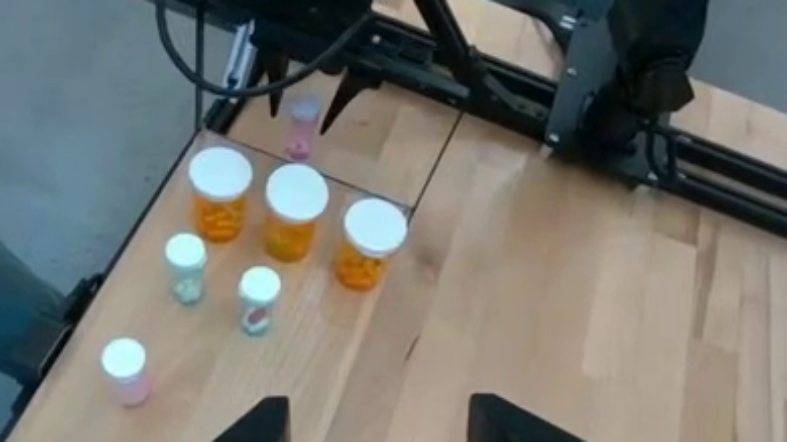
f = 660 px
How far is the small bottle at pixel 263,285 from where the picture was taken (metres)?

It's about 0.443 m away.

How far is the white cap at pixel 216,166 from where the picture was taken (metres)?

It's about 0.477 m away.

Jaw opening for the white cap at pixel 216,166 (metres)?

It's about 0.044 m across.

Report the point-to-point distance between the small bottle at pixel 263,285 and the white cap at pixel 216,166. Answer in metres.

Just about 0.102 m.

